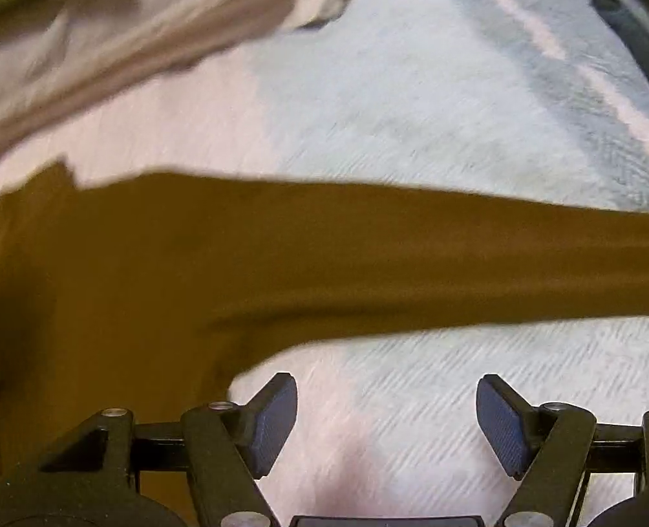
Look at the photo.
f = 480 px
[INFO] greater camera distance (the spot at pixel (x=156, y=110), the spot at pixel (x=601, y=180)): the spot at pixel (x=156, y=110)
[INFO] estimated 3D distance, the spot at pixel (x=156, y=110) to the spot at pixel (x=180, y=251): 7.0 in
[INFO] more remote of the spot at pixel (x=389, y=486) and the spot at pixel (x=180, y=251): the spot at pixel (x=180, y=251)
